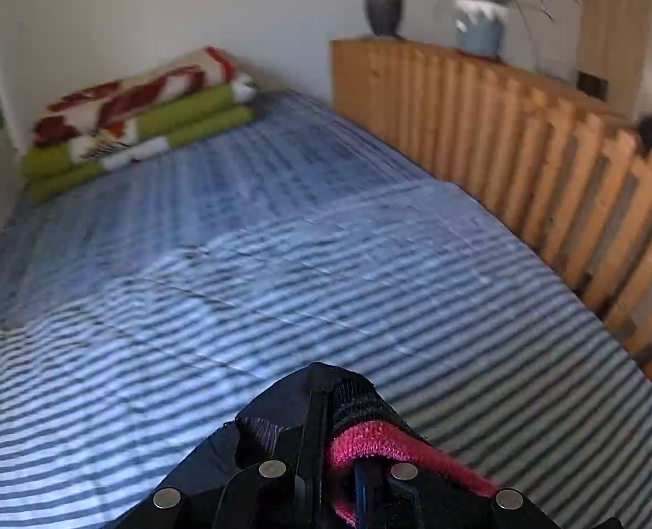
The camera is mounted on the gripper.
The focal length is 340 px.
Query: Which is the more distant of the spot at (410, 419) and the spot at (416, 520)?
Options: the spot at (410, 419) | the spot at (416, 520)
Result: the spot at (410, 419)
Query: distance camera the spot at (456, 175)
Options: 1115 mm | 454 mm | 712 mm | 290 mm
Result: 712 mm
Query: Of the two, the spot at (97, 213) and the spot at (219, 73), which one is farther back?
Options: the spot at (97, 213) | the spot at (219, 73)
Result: the spot at (219, 73)
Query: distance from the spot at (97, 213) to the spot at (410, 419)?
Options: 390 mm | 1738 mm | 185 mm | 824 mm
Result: 824 mm
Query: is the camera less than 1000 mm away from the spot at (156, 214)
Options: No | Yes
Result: Yes
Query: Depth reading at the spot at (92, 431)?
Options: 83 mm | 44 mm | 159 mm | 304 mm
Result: 304 mm
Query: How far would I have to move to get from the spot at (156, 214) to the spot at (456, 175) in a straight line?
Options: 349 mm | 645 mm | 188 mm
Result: 645 mm
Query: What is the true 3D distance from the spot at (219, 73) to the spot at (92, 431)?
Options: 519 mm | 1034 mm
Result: 1034 mm
